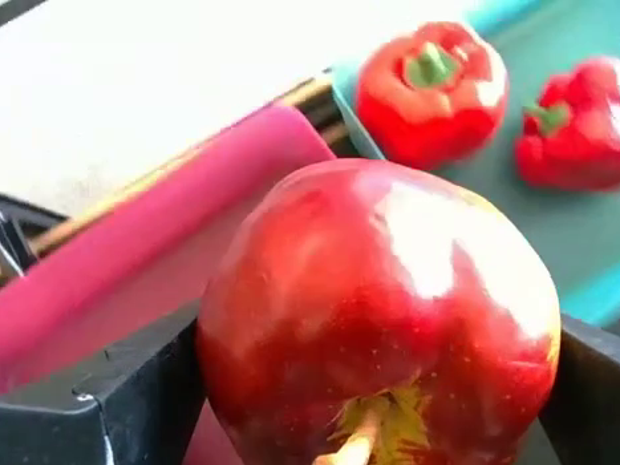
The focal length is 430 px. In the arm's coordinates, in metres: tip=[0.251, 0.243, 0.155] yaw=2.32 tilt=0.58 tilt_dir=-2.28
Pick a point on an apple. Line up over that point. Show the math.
Apple: at (376, 319)
Going straight down, the gripper lands at: (370, 318)
Error right in the picture ≈ 0.000 m
Error up in the picture ≈ -0.003 m
Picture right, in the arm's axes = (cos(yaw), sin(yaw)) = (cos(2.32), sin(2.32)) = (-0.681, 0.732)
Picture up, in the arm's axes = (-sin(yaw), cos(yaw)) = (-0.732, -0.681)
Move = error right · picture right + error up · picture up = 0.000 · (-0.681, 0.732) + (-0.003) · (-0.732, -0.681) = (0.002, 0.002) m
New position = tip + move = (0.251, 0.243) + (0.002, 0.002) = (0.253, 0.245) m
Distance to move = √(0.002² + 0.002²) = 0.003 m
Lined up before moving (within 0.02 m)? 0.003 < 0.02, so yes
